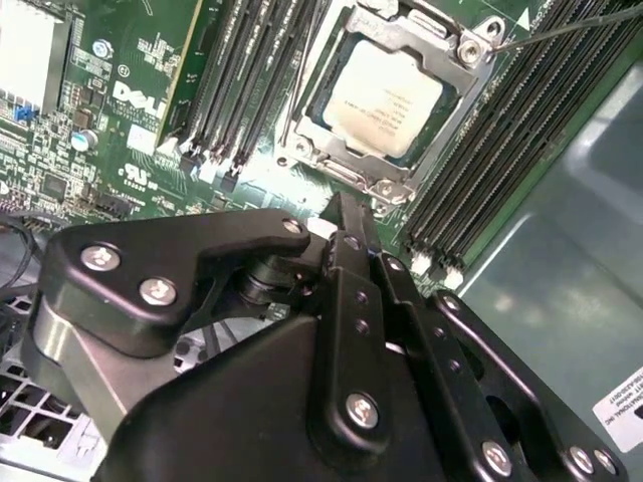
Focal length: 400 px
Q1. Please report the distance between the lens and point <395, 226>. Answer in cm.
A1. It's 21.6 centimetres away.

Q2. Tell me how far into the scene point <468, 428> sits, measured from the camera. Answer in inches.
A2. Looks like 2.7 inches.

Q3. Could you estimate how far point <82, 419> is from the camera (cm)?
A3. 21.2 centimetres or so.

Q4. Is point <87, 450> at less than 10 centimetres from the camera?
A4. No

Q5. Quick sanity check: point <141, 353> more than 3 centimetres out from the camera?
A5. Yes

